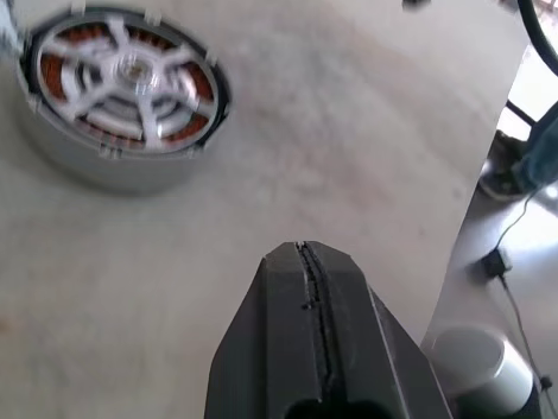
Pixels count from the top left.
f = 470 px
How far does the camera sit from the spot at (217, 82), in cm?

23.3 cm.

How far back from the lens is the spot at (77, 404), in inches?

5.9 in.

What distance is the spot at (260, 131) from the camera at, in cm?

26.2 cm.

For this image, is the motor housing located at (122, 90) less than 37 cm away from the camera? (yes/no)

Yes.

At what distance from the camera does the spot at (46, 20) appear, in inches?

8.0 in.

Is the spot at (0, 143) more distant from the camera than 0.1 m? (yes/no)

Yes.

